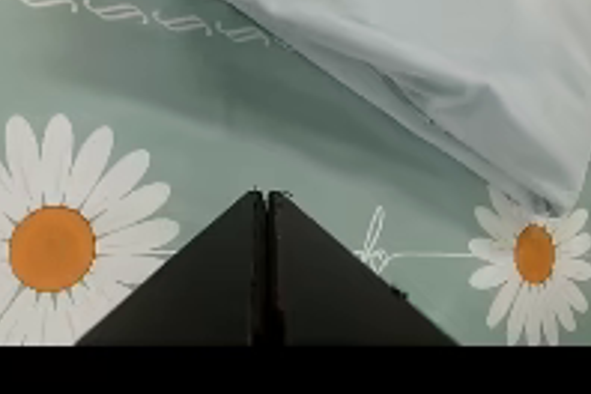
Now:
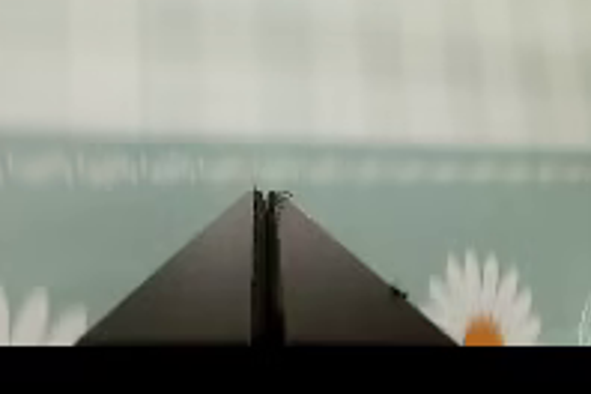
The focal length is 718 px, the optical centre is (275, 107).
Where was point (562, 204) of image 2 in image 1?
out of view
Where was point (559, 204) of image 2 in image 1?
out of view
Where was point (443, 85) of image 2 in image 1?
out of view
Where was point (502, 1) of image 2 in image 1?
out of view
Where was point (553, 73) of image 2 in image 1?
out of view
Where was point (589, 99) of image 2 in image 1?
out of view
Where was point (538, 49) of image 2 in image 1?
out of view
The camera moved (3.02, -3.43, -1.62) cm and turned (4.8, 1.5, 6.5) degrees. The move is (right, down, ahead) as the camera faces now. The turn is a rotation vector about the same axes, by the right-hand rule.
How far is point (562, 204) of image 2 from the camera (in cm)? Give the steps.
Match in image 1: out of view, so can't triangulate
Depth: about 56.4 cm
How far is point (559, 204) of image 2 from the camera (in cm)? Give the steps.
Match in image 1: out of view, so can't triangulate
Depth: about 56.1 cm
